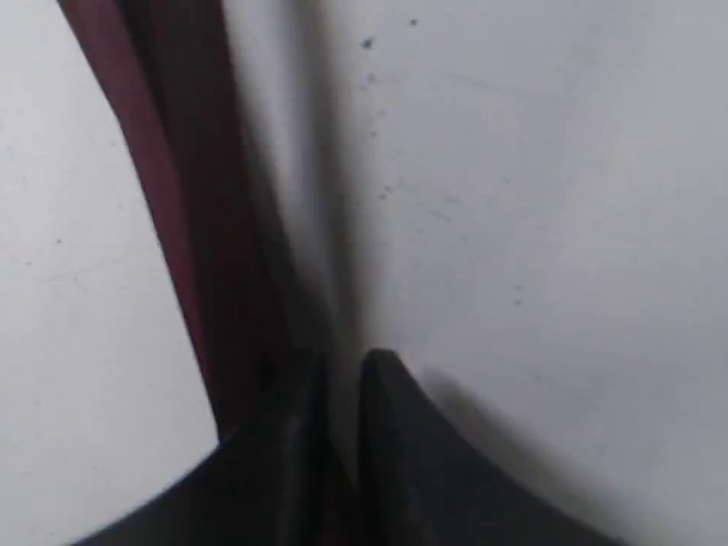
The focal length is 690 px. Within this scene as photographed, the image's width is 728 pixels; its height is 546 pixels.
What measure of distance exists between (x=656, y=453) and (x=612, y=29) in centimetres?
6.4

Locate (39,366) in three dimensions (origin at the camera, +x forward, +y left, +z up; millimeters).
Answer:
(166, 79, -23)

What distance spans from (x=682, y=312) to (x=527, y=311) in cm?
2.2

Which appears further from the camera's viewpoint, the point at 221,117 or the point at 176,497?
the point at 221,117

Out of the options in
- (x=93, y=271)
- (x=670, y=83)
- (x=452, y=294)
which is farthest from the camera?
(x=93, y=271)

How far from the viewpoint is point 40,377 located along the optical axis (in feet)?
0.547

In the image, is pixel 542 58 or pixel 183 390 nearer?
pixel 542 58

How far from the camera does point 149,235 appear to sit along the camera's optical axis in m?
0.139

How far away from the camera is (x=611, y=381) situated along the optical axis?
11.1 cm

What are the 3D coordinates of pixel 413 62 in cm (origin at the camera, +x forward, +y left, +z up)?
(10.6, -0.8, 3.3)

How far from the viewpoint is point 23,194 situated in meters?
0.150

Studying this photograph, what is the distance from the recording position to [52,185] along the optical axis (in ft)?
0.479

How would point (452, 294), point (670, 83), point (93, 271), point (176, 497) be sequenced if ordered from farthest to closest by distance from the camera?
point (93, 271), point (452, 294), point (670, 83), point (176, 497)

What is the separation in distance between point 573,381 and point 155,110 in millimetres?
84

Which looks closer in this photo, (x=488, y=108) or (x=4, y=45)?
(x=488, y=108)

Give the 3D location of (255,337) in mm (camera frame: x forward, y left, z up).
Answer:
(127, 20, -12)

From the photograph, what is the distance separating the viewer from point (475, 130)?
0.106 m

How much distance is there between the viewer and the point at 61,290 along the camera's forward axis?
0.156m

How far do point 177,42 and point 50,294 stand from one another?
7.5cm

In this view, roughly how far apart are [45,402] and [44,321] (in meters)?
0.022

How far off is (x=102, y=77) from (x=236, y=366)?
0.193 feet

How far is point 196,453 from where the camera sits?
6.08 inches

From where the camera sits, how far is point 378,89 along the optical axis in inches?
4.33
